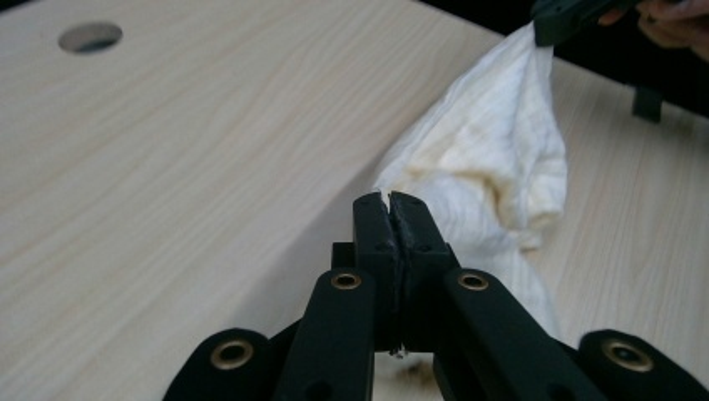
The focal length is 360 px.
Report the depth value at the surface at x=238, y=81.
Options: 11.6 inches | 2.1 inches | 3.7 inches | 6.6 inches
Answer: 11.6 inches
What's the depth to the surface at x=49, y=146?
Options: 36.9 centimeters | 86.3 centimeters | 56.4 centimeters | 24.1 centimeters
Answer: 24.1 centimeters
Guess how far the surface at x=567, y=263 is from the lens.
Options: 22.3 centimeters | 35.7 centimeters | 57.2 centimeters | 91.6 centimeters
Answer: 22.3 centimeters
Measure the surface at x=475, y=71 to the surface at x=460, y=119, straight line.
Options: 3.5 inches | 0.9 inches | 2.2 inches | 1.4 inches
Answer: 1.4 inches
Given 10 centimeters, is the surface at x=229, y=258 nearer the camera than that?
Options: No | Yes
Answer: No
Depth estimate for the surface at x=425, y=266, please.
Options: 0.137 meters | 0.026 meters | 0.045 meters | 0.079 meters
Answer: 0.079 meters
